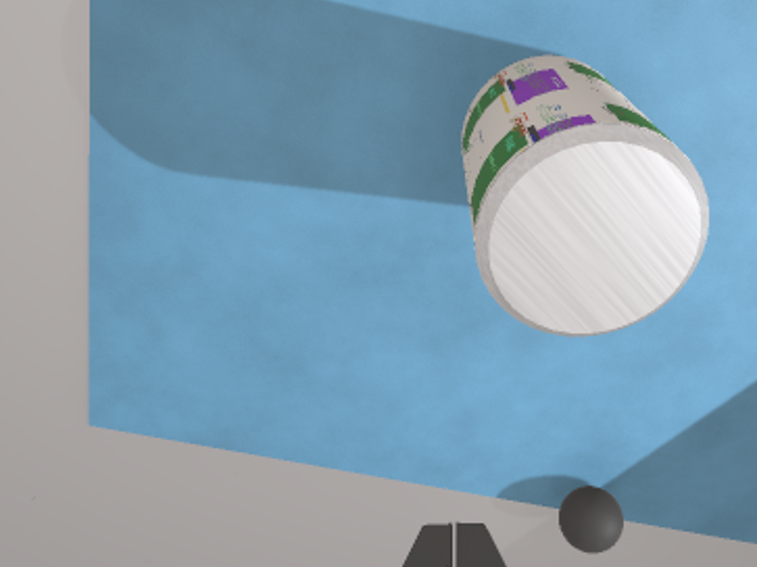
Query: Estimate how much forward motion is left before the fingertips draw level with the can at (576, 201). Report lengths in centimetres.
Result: Approximately 9.3 centimetres.
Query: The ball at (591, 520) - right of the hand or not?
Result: Yep.
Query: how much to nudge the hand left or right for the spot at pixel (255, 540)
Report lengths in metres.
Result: Left: 0.135 metres.
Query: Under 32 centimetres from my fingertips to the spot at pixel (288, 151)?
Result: Yep.
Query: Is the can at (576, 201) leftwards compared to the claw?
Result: Nope.
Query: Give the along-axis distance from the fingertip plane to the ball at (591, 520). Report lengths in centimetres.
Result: Approximately 17.4 centimetres.
